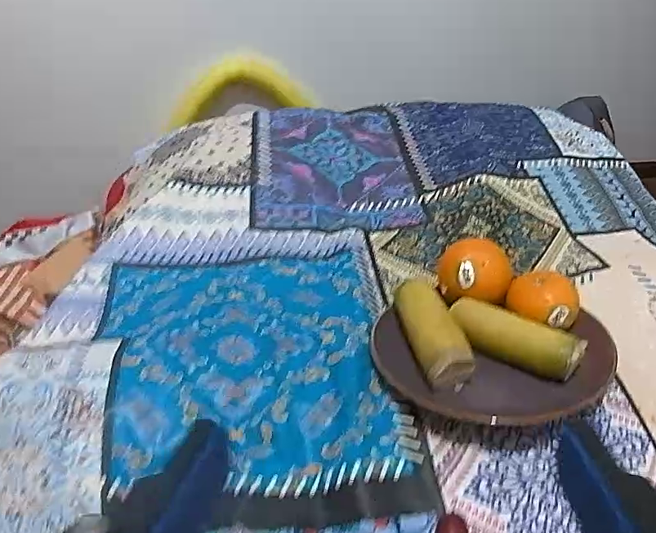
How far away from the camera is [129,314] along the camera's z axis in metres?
0.43

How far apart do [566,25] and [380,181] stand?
3.954 ft

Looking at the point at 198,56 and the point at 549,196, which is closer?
the point at 549,196

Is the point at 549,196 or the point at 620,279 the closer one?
the point at 620,279

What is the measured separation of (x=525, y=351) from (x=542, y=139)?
1.338 feet

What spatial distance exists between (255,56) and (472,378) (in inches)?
46.01

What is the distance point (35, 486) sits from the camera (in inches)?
10.83

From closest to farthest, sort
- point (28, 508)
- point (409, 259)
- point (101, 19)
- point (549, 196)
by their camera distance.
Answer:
point (28, 508) → point (409, 259) → point (549, 196) → point (101, 19)

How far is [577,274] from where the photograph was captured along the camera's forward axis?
18.02 inches

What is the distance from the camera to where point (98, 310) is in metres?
0.43

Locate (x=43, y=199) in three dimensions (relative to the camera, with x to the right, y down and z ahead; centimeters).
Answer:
(-87.8, -21.3, 135.7)

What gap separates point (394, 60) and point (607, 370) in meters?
1.23

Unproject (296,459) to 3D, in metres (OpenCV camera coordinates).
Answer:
(-0.023, 0.127, 0.318)

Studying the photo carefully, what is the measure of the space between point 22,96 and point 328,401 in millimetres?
1323

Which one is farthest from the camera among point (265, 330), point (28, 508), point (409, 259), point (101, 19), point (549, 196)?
point (101, 19)

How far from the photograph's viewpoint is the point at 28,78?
114.1cm

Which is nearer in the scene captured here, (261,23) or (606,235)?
(606,235)

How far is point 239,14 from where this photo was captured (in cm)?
119.7

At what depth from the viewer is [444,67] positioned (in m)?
1.39

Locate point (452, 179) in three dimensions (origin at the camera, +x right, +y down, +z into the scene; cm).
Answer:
(15.0, -10.7, 59.4)

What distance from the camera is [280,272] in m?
0.48

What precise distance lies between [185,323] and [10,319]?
496 millimetres

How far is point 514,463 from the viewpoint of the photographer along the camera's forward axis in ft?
0.99
